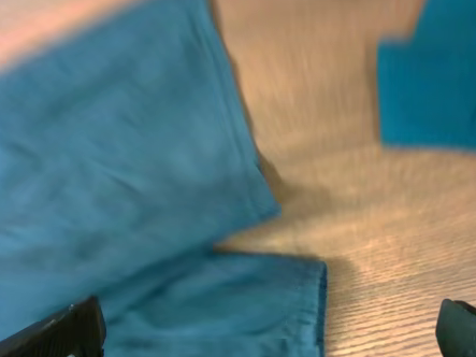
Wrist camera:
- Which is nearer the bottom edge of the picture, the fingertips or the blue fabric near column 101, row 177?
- The fingertips
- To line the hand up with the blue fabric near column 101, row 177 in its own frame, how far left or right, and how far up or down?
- Left: 14.5 centimetres and down: 3.9 centimetres
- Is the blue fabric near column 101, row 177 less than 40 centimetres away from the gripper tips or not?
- Yes
